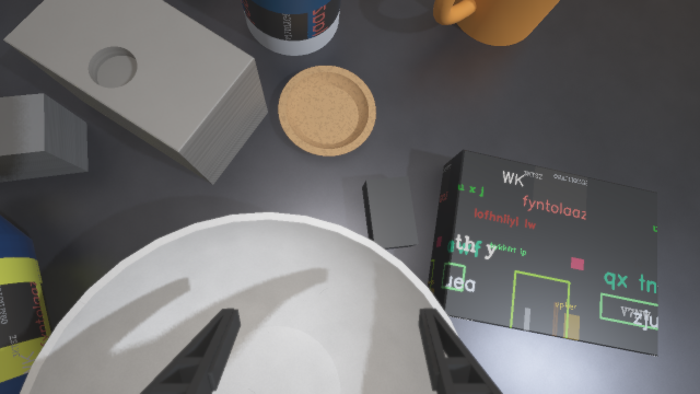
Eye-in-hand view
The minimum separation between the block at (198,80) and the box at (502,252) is 112mm.
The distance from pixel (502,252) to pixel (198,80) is 167mm.
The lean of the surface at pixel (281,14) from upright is 0 deg.
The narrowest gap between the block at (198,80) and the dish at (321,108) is 7mm.
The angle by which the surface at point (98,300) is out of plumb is 11 deg.
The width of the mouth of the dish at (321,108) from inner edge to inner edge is 49mm.
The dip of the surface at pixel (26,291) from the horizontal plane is 84 deg.
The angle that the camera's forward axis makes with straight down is 14 deg.
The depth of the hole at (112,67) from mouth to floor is 7mm.
